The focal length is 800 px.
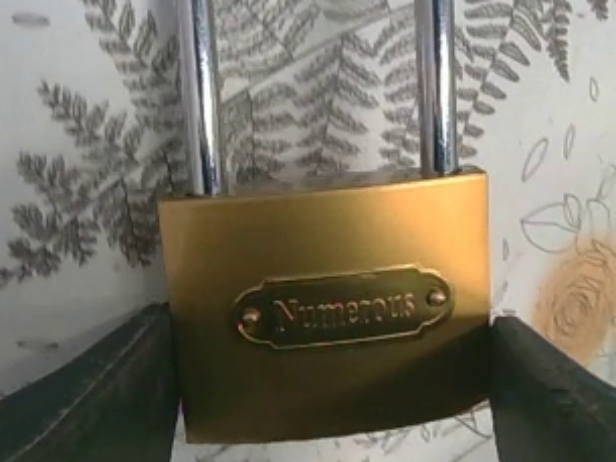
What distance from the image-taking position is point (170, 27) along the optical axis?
136 millimetres

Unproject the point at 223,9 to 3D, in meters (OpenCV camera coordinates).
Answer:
(-0.015, -0.039, 0.140)

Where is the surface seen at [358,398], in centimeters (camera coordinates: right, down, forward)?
(0.9, 3.0, 14.0)

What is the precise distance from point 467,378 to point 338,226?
38 mm

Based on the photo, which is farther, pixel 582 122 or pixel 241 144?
pixel 582 122

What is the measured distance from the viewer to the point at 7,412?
0.315 ft

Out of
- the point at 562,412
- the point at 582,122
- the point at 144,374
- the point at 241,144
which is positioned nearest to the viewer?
the point at 562,412

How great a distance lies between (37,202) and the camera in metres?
0.132

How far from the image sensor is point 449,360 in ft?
0.463

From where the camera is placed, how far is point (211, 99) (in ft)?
0.444

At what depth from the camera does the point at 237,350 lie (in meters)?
0.136

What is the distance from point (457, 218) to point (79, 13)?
2.79 inches

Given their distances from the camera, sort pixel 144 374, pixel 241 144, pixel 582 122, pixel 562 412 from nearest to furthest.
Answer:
pixel 562 412, pixel 144 374, pixel 241 144, pixel 582 122

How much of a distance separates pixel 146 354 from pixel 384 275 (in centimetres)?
4.2

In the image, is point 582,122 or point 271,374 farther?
point 582,122

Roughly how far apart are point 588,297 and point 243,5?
14.5 cm

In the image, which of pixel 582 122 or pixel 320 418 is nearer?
pixel 320 418

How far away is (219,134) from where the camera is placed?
0.451 feet

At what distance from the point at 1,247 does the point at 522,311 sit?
140 millimetres

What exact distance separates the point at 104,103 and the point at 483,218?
6.8 cm

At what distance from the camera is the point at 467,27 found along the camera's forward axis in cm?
17.4

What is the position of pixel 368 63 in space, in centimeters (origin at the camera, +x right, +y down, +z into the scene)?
(1.2, -3.4, 16.2)

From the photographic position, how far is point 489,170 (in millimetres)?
192
